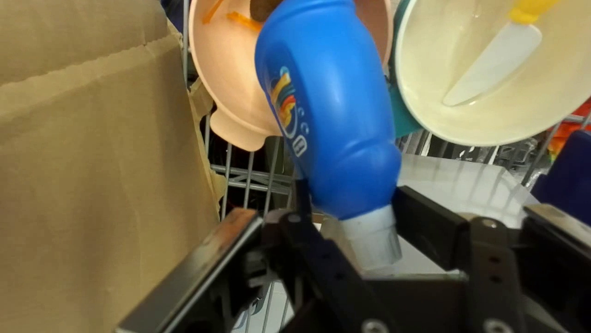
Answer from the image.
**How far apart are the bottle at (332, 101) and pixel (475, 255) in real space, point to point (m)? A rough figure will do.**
0.08 meters.

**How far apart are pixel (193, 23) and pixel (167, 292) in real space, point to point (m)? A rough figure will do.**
0.17 meters.

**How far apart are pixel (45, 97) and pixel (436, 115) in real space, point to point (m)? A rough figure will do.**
0.23 meters.

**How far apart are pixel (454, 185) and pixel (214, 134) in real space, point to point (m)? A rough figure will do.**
0.20 meters.

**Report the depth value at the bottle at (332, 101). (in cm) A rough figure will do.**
14 centimeters.

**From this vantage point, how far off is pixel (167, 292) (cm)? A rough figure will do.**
9 centimeters.

